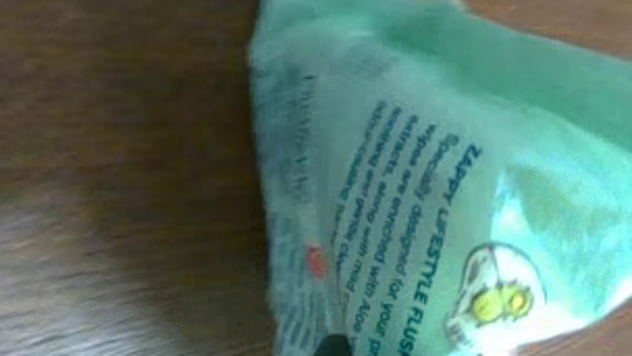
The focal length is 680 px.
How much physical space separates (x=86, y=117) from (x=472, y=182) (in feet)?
0.190

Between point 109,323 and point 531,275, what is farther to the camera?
point 109,323

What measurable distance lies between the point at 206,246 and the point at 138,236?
0.043 feet

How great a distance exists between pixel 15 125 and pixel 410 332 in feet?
0.198

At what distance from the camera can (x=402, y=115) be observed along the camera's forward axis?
8.9 centimetres

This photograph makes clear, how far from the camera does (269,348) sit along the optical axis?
136 millimetres

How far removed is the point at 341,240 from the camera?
90 millimetres

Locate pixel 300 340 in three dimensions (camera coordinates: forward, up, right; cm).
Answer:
(11.9, -2.8, -0.2)

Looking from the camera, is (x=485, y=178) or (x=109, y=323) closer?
(x=485, y=178)

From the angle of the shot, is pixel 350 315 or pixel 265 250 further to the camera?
pixel 265 250

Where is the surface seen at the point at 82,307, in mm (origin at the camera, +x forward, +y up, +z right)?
(109, -20, -36)

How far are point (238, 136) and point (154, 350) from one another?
0.039 metres

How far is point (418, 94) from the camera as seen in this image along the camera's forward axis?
0.090 meters

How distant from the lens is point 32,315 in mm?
105

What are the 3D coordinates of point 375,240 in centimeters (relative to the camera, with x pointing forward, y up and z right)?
(8.6, -0.8, 0.8)

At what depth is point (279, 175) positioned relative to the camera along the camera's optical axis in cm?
11.7

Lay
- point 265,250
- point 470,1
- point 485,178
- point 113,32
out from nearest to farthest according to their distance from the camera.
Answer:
point 485,178 → point 113,32 → point 265,250 → point 470,1

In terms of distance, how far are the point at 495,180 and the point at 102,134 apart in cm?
5.9

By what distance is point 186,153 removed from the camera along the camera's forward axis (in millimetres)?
115

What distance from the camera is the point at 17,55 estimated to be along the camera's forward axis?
0.094m

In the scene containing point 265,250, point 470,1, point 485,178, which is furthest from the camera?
point 470,1

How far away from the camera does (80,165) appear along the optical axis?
10.4 centimetres
